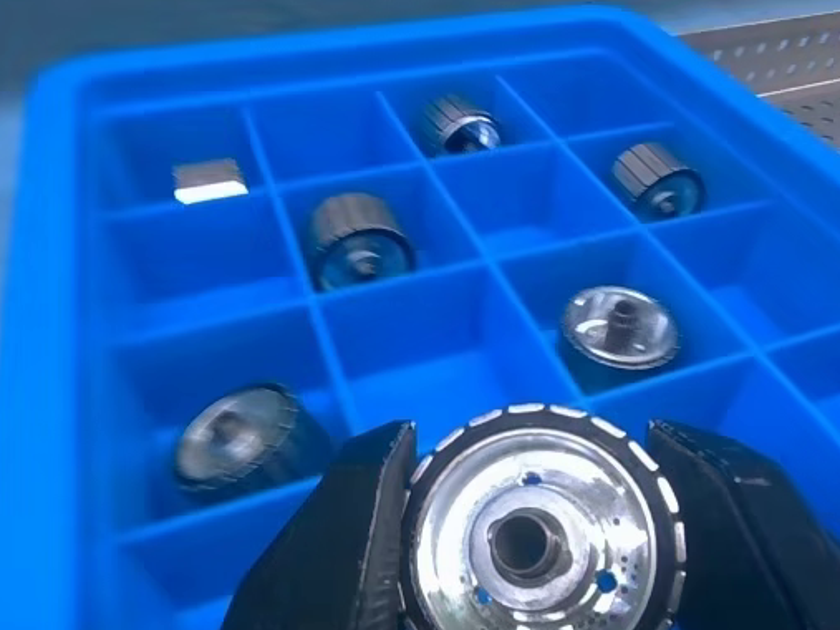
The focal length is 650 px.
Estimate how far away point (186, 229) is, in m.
0.198
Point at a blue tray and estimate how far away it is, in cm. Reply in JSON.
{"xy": [118, 591], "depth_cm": 11.3}
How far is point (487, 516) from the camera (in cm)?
9.0
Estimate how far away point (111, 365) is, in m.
0.152
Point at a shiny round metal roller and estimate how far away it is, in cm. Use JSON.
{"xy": [540, 581], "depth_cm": 8.6}
